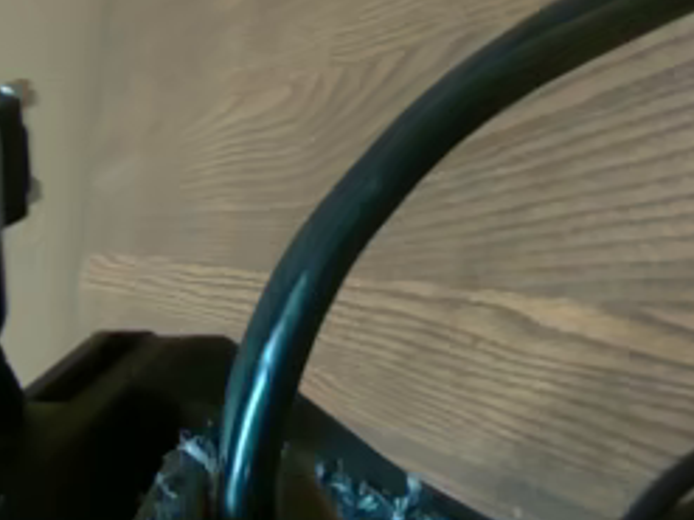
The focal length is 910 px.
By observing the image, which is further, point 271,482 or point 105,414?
point 105,414

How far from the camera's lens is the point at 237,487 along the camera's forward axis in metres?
0.081

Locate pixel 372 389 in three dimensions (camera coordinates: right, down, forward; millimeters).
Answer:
(11, 64, 469)

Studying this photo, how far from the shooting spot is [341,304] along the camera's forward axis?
500 millimetres

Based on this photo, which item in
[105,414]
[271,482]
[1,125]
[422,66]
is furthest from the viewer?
[422,66]

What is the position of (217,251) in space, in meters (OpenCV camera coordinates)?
(-0.093, -0.007, 0.648)

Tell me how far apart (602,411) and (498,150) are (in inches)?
4.71

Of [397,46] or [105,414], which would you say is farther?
[397,46]

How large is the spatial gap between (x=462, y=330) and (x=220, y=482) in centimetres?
33.4

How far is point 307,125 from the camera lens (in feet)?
1.802

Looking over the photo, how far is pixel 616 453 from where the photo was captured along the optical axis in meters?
0.336

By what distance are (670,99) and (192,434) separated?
0.235m

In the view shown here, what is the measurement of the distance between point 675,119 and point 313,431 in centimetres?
22.9

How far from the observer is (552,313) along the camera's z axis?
1.203 feet

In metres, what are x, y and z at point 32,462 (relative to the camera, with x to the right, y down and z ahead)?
(-0.047, 0.030, 0.135)

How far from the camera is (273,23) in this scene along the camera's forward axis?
0.605m

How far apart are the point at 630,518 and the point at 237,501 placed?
269 millimetres

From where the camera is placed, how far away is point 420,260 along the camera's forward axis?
1.451 feet

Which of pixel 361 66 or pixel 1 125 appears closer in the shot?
pixel 1 125

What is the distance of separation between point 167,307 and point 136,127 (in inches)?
8.17

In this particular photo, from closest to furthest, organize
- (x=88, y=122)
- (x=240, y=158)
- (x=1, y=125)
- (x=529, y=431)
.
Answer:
(x=1, y=125), (x=529, y=431), (x=240, y=158), (x=88, y=122)

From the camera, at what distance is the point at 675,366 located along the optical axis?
0.318 metres

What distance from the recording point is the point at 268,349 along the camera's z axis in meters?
0.085
